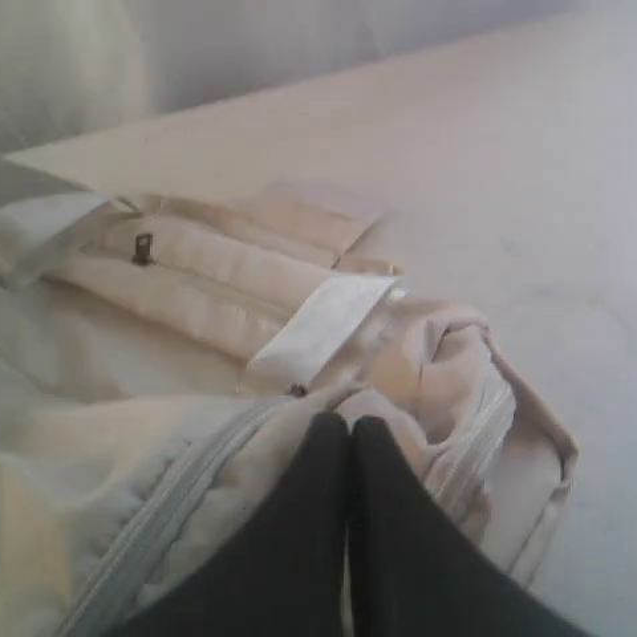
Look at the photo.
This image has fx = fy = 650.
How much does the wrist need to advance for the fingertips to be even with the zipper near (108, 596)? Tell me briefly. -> Estimated 4.2 centimeters.
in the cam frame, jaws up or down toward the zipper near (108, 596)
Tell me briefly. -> Should be down.
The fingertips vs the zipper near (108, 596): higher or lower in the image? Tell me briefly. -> The fingertips are higher in the image.
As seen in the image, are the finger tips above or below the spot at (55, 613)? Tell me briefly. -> In the image, the finger tips are above the spot at (55, 613).
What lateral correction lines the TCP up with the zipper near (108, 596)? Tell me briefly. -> From here, 6.6 centimeters to the left.
